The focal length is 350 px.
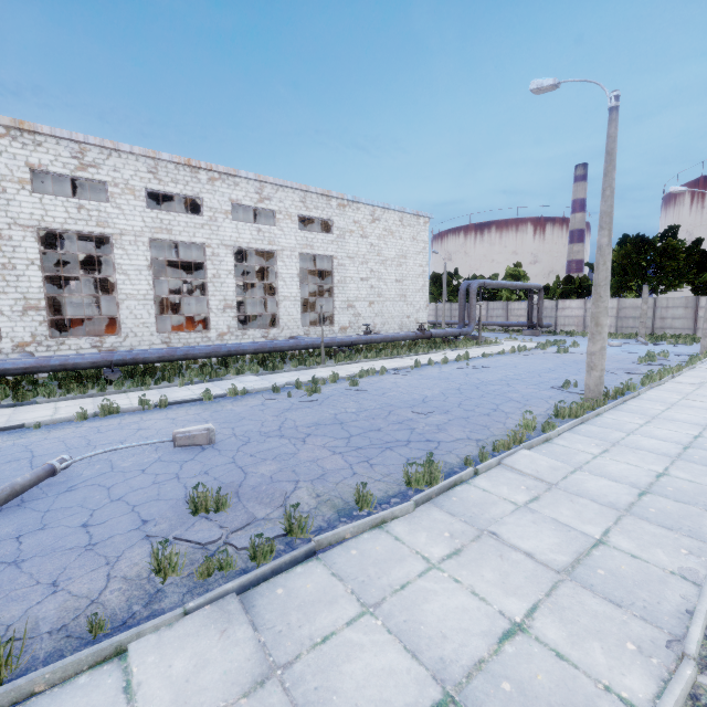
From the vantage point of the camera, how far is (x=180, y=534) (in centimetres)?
477

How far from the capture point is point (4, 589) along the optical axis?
12.7 feet

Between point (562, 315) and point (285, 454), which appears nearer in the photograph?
point (285, 454)

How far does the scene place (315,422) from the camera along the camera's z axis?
9.47 meters

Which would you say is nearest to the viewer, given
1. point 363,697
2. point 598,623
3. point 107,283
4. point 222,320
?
point 363,697

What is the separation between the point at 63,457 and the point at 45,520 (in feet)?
6.23

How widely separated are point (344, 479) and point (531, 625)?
3469mm

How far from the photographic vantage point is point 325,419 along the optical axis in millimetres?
9750

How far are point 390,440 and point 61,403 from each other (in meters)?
11.2

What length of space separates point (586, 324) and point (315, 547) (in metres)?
42.4

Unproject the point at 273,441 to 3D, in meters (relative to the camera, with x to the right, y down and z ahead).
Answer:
(-1.85, 2.02, 8.15)

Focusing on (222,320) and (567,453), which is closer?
(567,453)

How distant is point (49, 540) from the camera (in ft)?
15.4

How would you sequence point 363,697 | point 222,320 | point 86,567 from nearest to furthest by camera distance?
point 363,697 < point 86,567 < point 222,320

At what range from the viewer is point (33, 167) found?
1594cm

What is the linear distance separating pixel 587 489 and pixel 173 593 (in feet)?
20.1

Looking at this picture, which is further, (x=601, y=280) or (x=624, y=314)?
(x=624, y=314)

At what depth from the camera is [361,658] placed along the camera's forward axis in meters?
3.05

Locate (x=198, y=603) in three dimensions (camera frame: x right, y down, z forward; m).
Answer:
(-1.53, 2.47, 3.49)

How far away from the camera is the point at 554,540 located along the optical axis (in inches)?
177

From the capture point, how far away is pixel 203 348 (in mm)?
16906

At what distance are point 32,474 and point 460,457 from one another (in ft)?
25.2

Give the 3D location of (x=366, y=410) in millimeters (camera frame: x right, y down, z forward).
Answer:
(379, 1697, 10547)
